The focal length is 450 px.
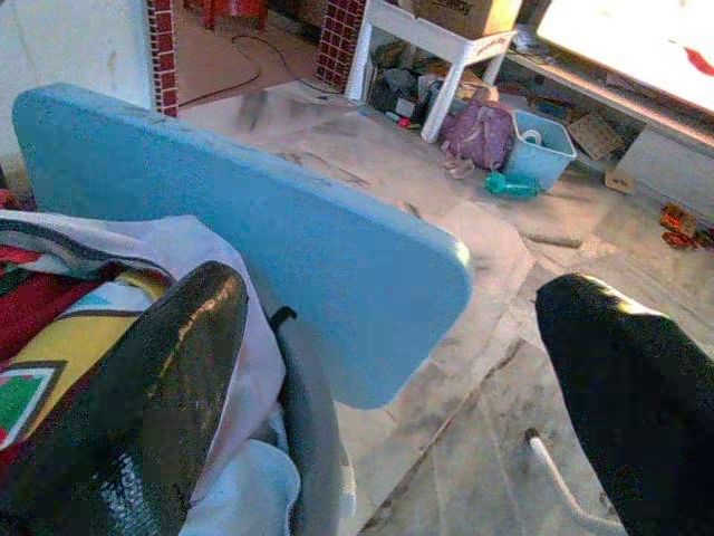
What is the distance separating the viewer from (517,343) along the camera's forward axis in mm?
1120

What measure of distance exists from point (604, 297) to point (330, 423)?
191 millimetres

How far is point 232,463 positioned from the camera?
22.6cm

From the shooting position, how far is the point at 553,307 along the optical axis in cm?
9.5

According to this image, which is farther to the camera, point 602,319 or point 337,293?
point 337,293

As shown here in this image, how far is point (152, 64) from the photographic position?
114.4 cm

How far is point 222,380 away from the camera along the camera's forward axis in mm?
90

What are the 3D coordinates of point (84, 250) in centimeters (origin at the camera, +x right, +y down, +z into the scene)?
(-13.3, -0.7, 21.5)

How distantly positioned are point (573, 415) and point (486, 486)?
898 mm

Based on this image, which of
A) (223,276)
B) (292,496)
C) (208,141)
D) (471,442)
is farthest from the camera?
(471,442)

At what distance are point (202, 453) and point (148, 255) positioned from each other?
0.561 feet

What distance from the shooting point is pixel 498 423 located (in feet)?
3.134

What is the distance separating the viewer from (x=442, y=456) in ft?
2.906

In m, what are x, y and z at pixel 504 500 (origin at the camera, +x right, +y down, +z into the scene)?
(0.279, 0.452, 0.853)

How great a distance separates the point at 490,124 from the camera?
64.72 inches

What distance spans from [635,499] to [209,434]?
74 millimetres

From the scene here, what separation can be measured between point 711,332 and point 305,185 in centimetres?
151.2

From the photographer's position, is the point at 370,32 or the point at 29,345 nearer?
the point at 29,345

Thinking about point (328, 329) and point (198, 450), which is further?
point (328, 329)

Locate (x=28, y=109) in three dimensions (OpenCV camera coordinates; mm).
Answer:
(-252, -117, 338)

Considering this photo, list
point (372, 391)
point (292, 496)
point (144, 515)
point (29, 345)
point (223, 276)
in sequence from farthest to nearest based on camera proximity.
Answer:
point (372, 391) > point (292, 496) > point (29, 345) > point (223, 276) > point (144, 515)

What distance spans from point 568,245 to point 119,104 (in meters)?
1.450

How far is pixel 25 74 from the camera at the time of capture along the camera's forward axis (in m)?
0.936
